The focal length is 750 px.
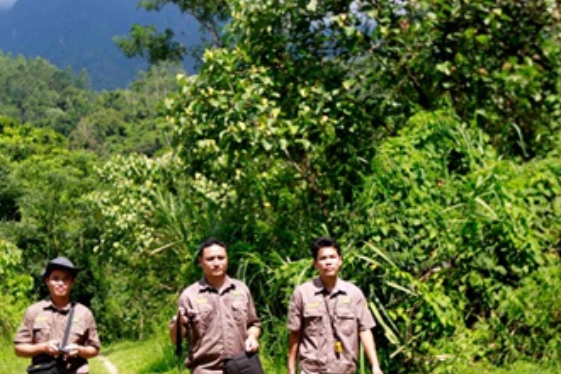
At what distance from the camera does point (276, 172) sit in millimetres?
10726

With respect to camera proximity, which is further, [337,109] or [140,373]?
[140,373]

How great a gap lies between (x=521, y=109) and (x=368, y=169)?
8.97 feet

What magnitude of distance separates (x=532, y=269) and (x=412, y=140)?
6.83ft

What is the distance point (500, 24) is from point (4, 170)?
26845 mm

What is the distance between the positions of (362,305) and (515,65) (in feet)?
19.7

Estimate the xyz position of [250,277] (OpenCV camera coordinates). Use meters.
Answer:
(-0.43, 1.32, 10.77)

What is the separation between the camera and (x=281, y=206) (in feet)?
36.0

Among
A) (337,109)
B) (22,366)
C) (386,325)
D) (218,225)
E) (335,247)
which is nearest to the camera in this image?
(335,247)

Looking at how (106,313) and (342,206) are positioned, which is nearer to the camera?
(342,206)

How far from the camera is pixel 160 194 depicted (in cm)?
1515

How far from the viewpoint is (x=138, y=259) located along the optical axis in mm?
21447

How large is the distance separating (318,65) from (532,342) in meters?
4.75

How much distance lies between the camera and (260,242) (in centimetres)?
1120

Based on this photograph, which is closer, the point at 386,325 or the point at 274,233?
the point at 386,325

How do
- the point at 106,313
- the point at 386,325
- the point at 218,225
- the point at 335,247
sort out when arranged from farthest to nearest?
the point at 106,313 → the point at 218,225 → the point at 386,325 → the point at 335,247

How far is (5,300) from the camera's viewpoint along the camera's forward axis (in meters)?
20.9

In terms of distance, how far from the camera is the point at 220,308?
18.5ft

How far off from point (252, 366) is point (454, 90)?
21.4ft

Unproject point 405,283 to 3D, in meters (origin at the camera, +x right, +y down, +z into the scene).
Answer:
(1.39, 1.08, 8.49)

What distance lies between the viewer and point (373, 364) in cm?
564

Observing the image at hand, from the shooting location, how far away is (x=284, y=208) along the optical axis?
10.9 metres

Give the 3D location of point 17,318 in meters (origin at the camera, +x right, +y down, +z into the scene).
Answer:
(-7.33, 3.67, 20.13)
